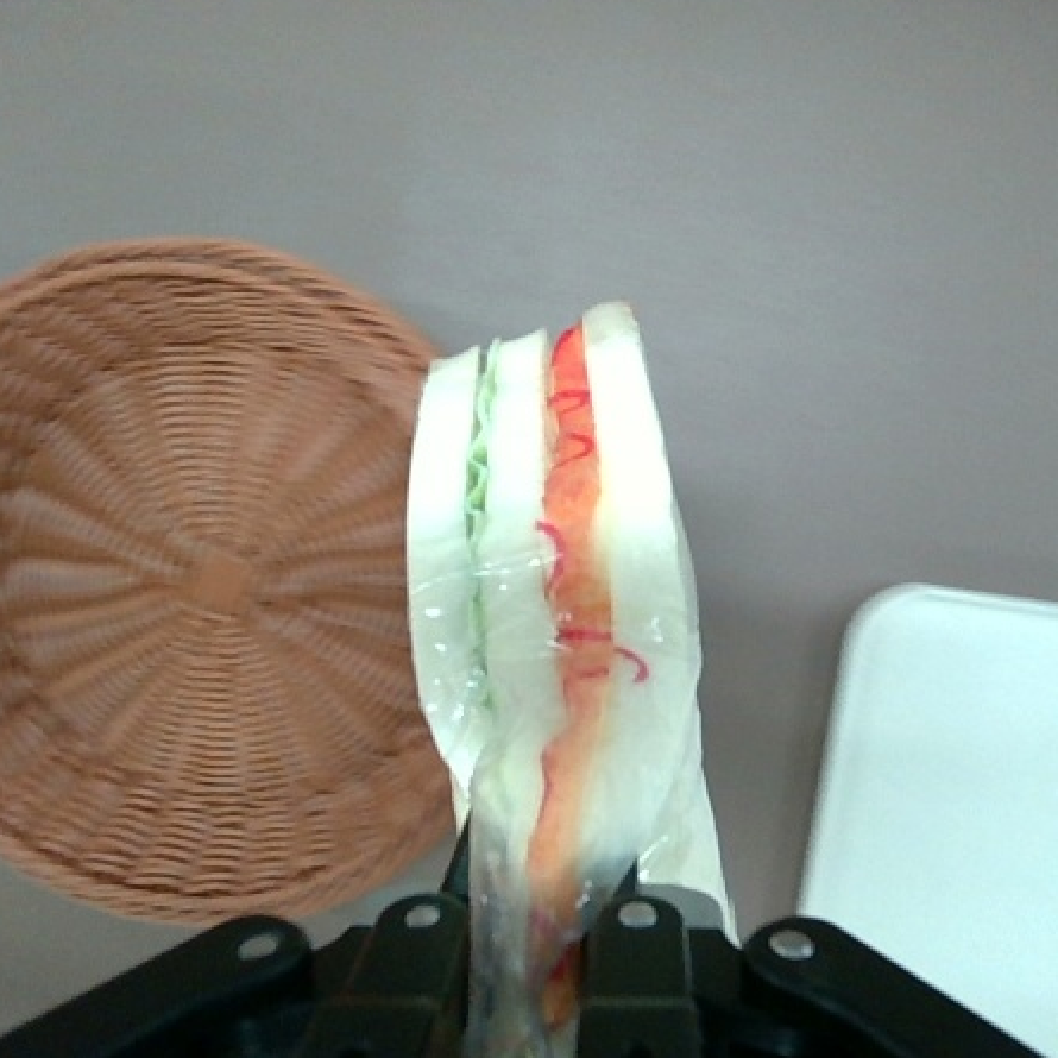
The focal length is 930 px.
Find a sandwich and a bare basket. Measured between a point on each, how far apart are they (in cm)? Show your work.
Sandwich: at (550, 631), depth: about 15.0 cm
Bare basket: at (146, 571), depth: about 42.5 cm
Offset across the image: about 21.0 cm
Depth offset = 42.5 - 15.0 = 27.5 cm
Distance = sqrt(offset across the image^2 + depth offset^2) = sqrt(21.0^2 + 27.5^2) = 34.6 cm
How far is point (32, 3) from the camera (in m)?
0.409
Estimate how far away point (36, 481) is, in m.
0.421
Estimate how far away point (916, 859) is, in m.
0.455
